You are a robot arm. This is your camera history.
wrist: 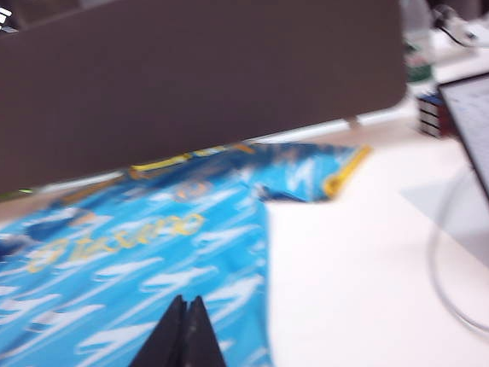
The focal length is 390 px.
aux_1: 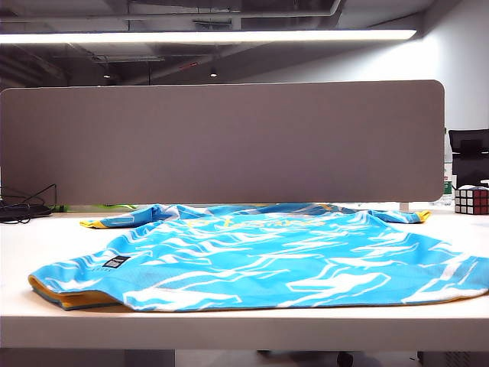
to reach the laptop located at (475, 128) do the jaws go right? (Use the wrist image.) Yes
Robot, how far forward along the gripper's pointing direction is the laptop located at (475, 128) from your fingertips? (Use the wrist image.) Approximately 27.6cm
